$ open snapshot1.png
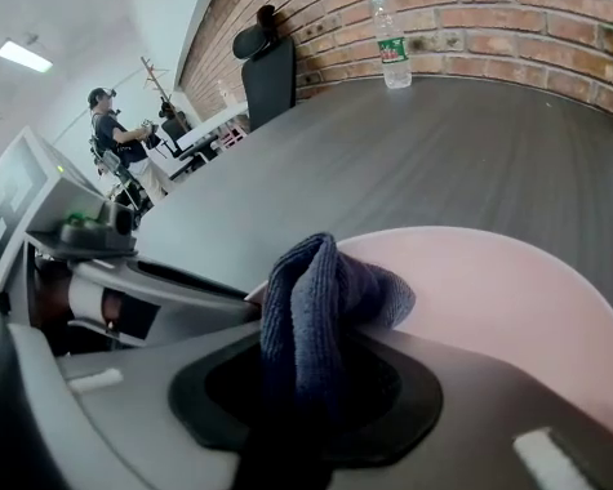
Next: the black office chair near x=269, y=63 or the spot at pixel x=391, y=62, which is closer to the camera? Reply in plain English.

The spot at pixel x=391, y=62, it seems.

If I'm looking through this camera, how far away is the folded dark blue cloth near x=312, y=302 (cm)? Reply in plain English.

7.8 cm, roughly.

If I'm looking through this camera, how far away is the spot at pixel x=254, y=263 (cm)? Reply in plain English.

The spot at pixel x=254, y=263 sits about 19.3 cm away.

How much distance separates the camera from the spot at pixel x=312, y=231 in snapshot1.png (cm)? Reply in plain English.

18.8 cm or so.

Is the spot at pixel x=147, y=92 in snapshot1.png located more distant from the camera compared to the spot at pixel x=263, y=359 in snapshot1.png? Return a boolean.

True

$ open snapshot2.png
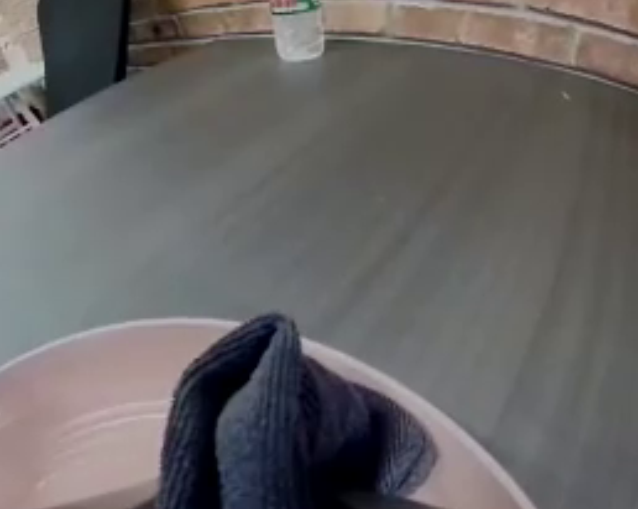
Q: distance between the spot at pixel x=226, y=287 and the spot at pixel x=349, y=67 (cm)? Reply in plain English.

Looks like 36.5 cm.

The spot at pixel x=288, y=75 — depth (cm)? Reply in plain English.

The depth is 44.9 cm.

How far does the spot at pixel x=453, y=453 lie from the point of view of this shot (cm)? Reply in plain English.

11.0 cm or so.

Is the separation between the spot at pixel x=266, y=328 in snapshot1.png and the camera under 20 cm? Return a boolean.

True

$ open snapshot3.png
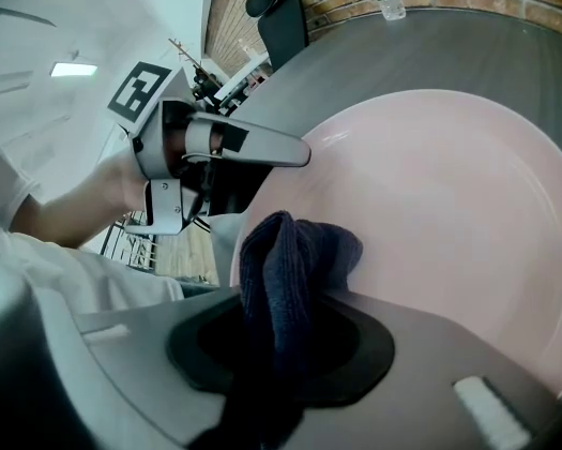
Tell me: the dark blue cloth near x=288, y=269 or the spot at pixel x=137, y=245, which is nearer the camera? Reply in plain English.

The dark blue cloth near x=288, y=269 is the nearer one.

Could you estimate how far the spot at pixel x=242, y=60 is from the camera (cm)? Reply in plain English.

Somewhere near 137.3 cm.

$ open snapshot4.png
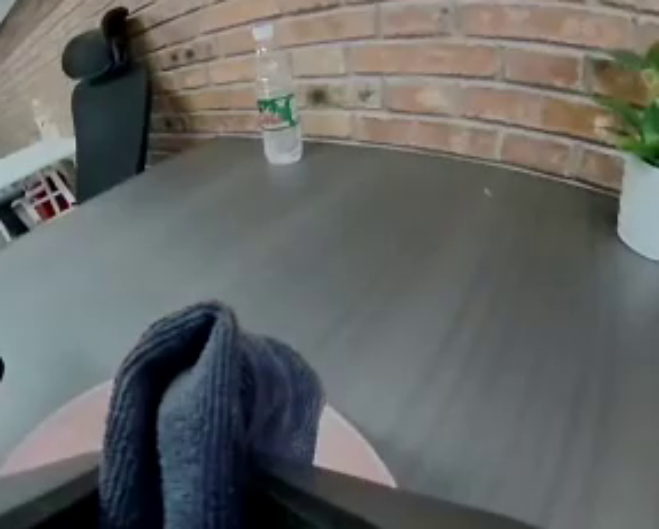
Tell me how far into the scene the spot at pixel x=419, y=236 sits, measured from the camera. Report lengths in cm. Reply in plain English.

It's roughly 41.5 cm from the lens.

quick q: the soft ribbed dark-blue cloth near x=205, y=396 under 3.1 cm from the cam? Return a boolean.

False

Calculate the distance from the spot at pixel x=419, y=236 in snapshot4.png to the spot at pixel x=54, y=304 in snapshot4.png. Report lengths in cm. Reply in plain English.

~43.9 cm

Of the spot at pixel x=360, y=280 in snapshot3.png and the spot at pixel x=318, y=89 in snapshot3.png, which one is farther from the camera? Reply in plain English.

My answer is the spot at pixel x=318, y=89 in snapshot3.png.

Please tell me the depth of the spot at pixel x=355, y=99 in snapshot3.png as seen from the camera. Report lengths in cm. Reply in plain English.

16.4 cm or so.

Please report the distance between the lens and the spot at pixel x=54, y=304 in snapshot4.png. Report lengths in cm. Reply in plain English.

Estimated at 32.1 cm.

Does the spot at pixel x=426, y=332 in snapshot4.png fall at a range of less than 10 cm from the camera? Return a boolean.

False

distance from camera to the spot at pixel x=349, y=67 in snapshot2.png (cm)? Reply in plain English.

Around 44.5 cm.

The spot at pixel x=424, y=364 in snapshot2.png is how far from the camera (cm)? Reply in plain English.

15.3 cm from the camera.

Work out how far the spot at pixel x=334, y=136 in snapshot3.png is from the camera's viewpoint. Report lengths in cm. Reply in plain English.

The spot at pixel x=334, y=136 in snapshot3.png sits about 13.4 cm away.

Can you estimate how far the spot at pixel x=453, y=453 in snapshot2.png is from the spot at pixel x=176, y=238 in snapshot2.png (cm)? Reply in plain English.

~19.2 cm

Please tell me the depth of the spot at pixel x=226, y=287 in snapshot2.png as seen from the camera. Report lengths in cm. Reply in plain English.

Its depth is about 19.1 cm.

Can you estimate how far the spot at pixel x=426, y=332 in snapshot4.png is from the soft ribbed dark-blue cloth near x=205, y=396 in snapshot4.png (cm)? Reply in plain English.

25.4 cm or so.

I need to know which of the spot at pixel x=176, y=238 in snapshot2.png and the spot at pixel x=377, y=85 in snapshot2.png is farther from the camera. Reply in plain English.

Farther: the spot at pixel x=377, y=85 in snapshot2.png

